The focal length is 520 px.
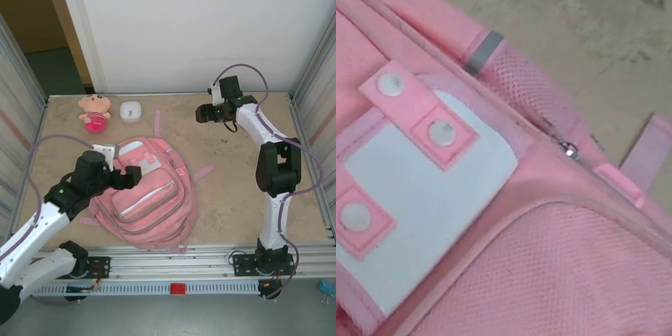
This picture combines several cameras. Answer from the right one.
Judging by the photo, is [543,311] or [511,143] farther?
[511,143]

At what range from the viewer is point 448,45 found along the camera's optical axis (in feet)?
1.024

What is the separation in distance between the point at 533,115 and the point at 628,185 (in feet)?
0.223

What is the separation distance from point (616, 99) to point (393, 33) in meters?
0.217

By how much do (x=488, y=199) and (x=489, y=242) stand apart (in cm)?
2.6

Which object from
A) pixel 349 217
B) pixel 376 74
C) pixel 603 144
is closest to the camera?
pixel 349 217

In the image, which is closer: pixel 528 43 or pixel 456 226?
pixel 456 226

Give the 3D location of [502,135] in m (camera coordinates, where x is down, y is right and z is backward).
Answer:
(-0.016, -0.001, -0.255)

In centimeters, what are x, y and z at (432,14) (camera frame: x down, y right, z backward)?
(-9.4, -4.4, -31.3)

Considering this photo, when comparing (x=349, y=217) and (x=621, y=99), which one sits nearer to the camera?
(x=349, y=217)

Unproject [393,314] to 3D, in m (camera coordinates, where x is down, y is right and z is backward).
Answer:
(0.058, -0.044, -0.200)

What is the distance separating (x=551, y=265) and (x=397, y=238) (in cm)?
6.5

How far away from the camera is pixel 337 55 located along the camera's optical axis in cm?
24.2

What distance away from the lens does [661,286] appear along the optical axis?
224 millimetres

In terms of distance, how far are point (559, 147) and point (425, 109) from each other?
0.080 m

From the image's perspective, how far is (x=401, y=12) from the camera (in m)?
0.307

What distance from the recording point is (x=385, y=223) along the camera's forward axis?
0.208 m

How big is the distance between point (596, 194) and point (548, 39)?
0.202 metres

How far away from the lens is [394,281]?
200 millimetres

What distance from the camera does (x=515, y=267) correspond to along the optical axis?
0.215 metres

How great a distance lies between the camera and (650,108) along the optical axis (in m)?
0.438

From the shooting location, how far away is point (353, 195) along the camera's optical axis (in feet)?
0.674

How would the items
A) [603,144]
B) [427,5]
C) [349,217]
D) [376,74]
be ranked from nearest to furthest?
[349,217], [376,74], [427,5], [603,144]
